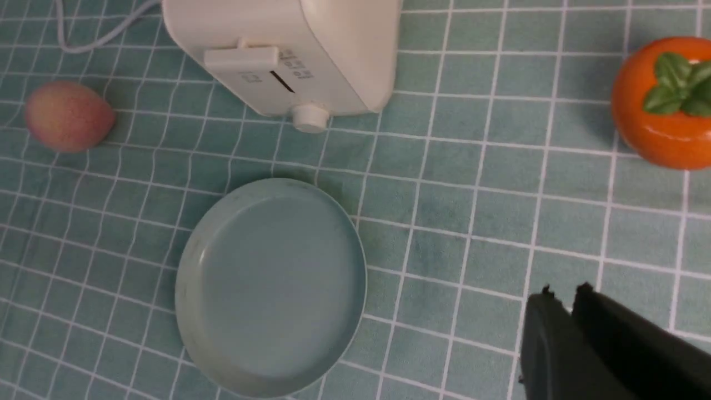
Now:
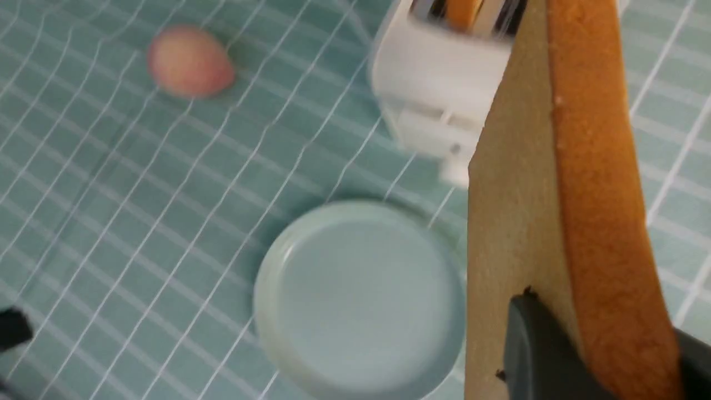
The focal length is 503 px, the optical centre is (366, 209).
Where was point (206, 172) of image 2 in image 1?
[115, 217]
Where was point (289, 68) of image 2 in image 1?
[159, 89]
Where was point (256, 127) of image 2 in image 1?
[146, 158]
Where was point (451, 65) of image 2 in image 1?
out of view
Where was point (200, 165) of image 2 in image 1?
[108, 213]
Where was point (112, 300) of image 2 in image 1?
[63, 371]
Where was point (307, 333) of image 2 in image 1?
[237, 331]
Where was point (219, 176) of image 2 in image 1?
[127, 217]
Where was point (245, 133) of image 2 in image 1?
[138, 167]
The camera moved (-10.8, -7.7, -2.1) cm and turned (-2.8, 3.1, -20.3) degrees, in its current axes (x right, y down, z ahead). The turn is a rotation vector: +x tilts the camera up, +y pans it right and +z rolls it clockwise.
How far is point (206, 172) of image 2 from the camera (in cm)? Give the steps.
In image 1: (115, 217)
Lens distortion: small
Corrected for the turn = (115, 217) rotated by (2.8, -3.1, 20.3) degrees = (97, 97)
Disparity in x = 97 - 206 = -109 px
Pixels from centre = 97 - 366 = -269 px
Depth = (focal length * move right - pixels from centre * move ahead) / disparity = (503 * (-10.8) - (-269) * (-2.1)) / (-109) = (-5432.4 - 564.9) / (-109) = -5997.3 / (-109) = 55.0 cm
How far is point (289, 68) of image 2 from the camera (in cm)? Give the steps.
In image 1: (159, 89)
Lens distortion: small
Corrected for the turn = (159, 89) rotated by (2.8, -3.1, 20.3) degrees = (185, -12)
Disparity in x = 185 - 289 = -104 px
Pixels from centre = 185 - 366 = -181 px
Depth = (focal length * move right - pixels from centre * move ahead) / disparity = (503 * (-10.8) - (-181) * (-2.1)) / (-104) = (-5432.4 - 380.1) / (-104) = -5812.5 / (-104) = 55.9 cm
